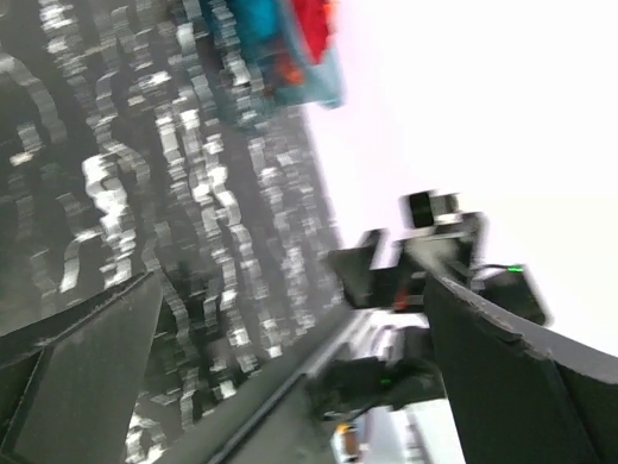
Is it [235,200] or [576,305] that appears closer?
[235,200]

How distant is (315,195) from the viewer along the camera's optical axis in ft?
2.514

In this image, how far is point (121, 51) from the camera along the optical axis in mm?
366

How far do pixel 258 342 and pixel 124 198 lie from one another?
0.673 ft

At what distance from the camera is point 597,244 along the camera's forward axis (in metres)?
0.765

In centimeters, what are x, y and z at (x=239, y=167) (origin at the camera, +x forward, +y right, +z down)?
(52.0, -7.8, -7.3)

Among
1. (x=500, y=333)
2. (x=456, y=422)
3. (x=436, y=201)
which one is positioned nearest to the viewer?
(x=500, y=333)

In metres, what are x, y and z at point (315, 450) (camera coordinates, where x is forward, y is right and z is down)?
(0.512, 0.007, 0.240)

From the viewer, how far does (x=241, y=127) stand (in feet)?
1.824

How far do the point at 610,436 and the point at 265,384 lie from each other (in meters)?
0.416

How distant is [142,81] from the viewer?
1.255 feet

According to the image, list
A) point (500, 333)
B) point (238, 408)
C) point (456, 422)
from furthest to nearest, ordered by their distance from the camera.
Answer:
point (238, 408) > point (456, 422) > point (500, 333)

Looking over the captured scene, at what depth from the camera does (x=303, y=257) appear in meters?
0.643

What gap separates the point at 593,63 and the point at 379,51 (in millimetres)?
358

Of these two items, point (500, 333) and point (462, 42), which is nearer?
point (500, 333)

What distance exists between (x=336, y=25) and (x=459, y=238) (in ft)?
2.024

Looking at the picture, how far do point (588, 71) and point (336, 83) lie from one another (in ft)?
1.398

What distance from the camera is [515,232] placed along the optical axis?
2.666 ft

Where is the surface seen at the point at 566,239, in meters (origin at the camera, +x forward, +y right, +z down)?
(0.785, 0.433, 0.013)

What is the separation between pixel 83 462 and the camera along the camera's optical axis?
0.097 metres

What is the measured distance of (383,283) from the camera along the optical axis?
0.494 meters

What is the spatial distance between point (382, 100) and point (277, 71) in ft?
0.876

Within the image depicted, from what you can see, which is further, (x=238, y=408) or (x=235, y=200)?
(x=235, y=200)
